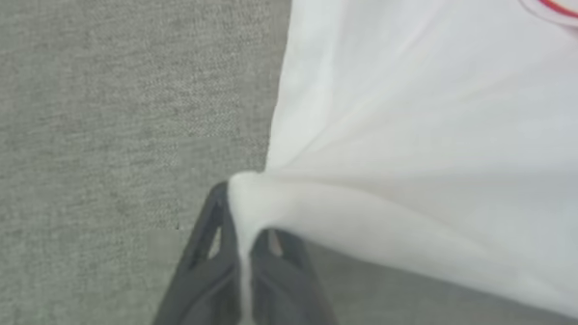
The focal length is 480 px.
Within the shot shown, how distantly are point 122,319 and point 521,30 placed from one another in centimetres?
14.9

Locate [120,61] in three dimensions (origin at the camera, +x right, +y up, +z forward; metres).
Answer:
(-0.057, 0.034, 0.156)

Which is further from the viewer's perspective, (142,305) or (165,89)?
(165,89)

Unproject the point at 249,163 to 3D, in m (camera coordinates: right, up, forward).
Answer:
(-0.012, 0.000, 0.140)

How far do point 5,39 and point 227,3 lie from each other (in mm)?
81

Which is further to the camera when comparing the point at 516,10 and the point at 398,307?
the point at 516,10

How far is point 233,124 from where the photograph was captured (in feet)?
0.476

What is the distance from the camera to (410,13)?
15.6 cm

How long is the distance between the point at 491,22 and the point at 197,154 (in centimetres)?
10.3

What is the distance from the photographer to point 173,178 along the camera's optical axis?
139 mm

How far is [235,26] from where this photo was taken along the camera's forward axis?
0.520 ft

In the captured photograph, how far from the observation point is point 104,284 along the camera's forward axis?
130mm

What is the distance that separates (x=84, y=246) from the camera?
0.133 metres

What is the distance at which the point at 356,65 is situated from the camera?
149 millimetres

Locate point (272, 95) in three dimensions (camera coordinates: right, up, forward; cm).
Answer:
(-0.5, 2.1, 14.8)

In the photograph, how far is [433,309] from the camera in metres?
0.126

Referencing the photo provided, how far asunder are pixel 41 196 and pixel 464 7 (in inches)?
5.79

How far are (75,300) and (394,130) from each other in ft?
0.335

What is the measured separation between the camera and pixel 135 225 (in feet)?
0.443

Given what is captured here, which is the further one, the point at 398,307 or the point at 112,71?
the point at 112,71
